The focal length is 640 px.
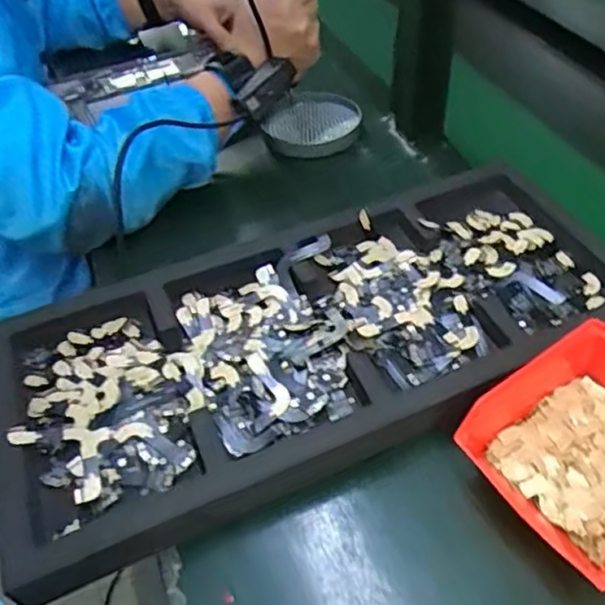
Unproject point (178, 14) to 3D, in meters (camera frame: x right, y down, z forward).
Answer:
(-0.175, -0.412, 0.923)

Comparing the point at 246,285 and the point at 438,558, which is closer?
the point at 438,558

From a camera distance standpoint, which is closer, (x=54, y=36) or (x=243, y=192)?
(x=243, y=192)

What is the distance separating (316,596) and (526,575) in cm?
12.5

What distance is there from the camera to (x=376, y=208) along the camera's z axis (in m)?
0.580

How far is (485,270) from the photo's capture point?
21.01 inches

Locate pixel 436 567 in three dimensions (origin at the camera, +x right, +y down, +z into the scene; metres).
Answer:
(0.081, 0.159, 0.385)

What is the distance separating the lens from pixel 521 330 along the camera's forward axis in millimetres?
488

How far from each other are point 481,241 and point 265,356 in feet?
0.720

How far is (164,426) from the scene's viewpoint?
46.3cm

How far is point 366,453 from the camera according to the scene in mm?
437

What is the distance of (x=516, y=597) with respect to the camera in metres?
0.369

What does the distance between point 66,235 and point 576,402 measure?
45.6 cm

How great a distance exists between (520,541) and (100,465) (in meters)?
0.275

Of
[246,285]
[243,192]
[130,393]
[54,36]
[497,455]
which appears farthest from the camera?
[54,36]

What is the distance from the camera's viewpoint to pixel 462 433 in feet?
1.312

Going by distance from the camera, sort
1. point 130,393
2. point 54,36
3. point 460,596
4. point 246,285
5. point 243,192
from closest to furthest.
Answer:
1. point 460,596
2. point 130,393
3. point 246,285
4. point 243,192
5. point 54,36

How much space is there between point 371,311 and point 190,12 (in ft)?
1.993

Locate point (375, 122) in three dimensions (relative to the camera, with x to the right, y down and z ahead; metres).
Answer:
(0.086, -0.211, 0.737)

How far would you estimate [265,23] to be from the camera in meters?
0.631

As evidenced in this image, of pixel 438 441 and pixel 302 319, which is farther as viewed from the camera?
pixel 302 319

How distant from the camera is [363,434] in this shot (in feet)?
1.384

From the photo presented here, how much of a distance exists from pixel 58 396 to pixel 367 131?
440mm
